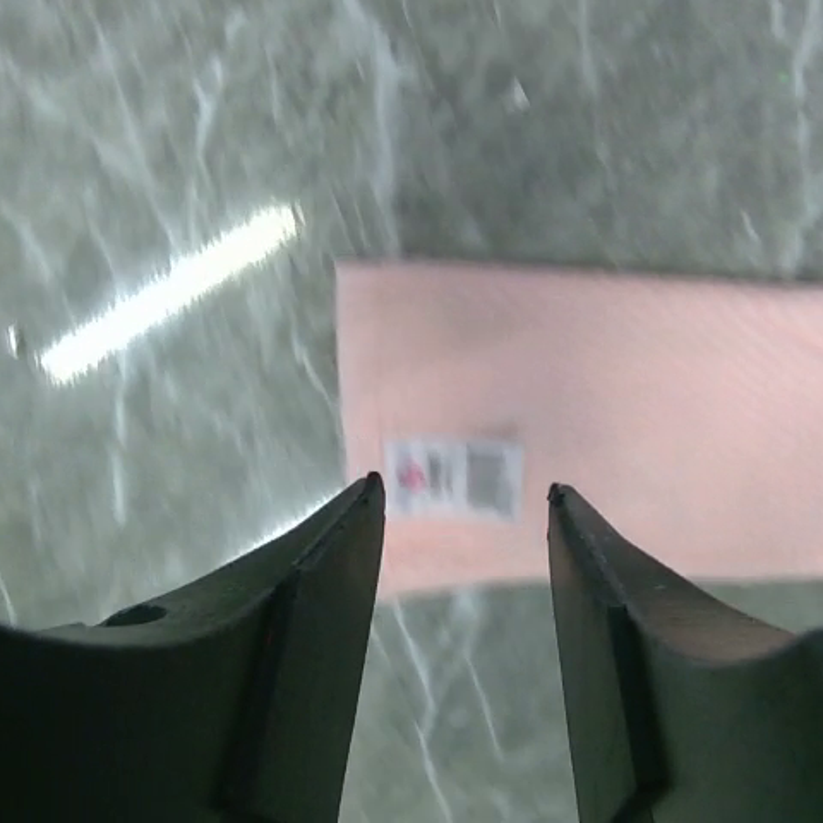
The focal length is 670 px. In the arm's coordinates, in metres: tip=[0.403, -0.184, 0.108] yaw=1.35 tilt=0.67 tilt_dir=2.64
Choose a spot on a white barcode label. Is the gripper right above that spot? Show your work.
White barcode label: pixel (438, 479)
Where the gripper would land: (421, 401)
Error right in the picture ≈ 0.006 m
Error up in the picture ≈ -0.029 m
Picture right, in the arm's axes = (cos(yaw), sin(yaw)) = (cos(1.35), sin(1.35)) = (0.219, 0.976)
Picture up, in the arm's axes = (-sin(yaw), cos(yaw)) = (-0.976, 0.219)
Move = error right * picture right + error up * picture up = 0.006 * (0.219, 0.976) + (-0.029) * (-0.976, 0.219) = (0.030, 0.000) m
New position = tip + move = (0.403, -0.184) + (0.030, 0.000) = (0.433, -0.184) m
Distance to move = sqrt(0.030^2 + 0.000^2) = 0.030 m
Lined up (within 0.02 m)? 0.030 >= 0.02, so no
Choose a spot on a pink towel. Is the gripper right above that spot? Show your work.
Pink towel: pixel (743, 424)
Where the gripper would land: (421, 401)
Error right in the picture ≈ 0.128 m
Error up in the picture ≈ -0.014 m
Picture right, in the arm's axes = (cos(yaw), sin(yaw)) = (cos(1.35), sin(1.35)) = (0.219, 0.976)
Picture up, in the arm's axes = (-sin(yaw), cos(yaw)) = (-0.976, 0.219)
Move = error right * picture right + error up * picture up = 0.128 * (0.219, 0.976) + (-0.014) * (-0.976, 0.219) = (0.042, 0.122) m
New position = tip + move = (0.403, -0.184) + (0.042, 0.122) = (0.445, -0.062) m
Distance to move = sqrt(0.042^2 + 0.122^2) = 0.129 m
Lined up (within 0.02 m)? 0.129 >= 0.02, so no
